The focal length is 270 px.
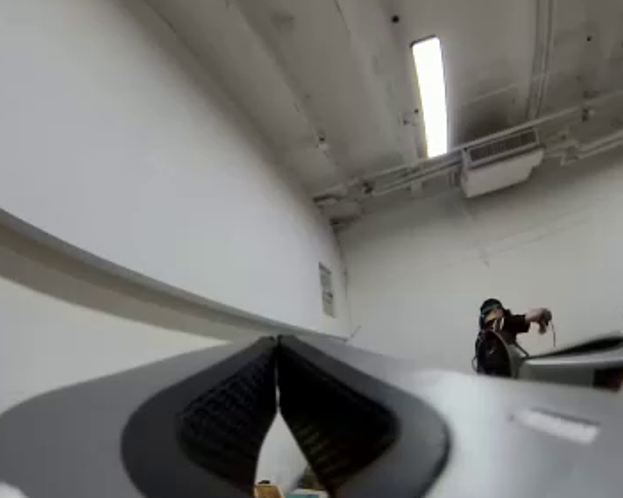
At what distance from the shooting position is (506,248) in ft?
10.14

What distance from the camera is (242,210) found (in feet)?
5.67

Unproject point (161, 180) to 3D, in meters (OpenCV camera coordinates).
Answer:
(-0.694, -0.309, 1.089)

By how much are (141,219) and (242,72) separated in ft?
4.86

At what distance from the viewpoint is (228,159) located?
1696mm

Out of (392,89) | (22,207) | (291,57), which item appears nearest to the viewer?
(22,207)

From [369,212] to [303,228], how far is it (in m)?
1.57

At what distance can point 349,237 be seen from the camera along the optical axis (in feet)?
13.04

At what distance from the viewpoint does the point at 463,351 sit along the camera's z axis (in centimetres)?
290.6

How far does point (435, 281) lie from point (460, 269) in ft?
1.13

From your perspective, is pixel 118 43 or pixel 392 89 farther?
pixel 392 89

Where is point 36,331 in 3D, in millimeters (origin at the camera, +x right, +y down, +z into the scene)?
(-878, 314, 604)

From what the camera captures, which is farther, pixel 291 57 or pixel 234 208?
pixel 291 57

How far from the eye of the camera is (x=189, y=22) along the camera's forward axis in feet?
4.26

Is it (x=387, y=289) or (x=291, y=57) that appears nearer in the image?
(x=291, y=57)

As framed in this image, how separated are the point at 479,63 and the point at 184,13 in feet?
8.91

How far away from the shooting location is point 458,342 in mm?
2964

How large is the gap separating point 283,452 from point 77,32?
113.19 inches

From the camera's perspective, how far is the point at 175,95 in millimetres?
1273

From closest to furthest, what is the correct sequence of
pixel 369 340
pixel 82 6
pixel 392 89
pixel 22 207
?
pixel 22 207 < pixel 82 6 < pixel 392 89 < pixel 369 340

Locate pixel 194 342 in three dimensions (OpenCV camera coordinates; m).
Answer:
(-0.592, 0.506, 1.303)

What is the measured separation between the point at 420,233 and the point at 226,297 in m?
2.96

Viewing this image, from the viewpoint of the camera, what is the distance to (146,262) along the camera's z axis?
37.08 inches
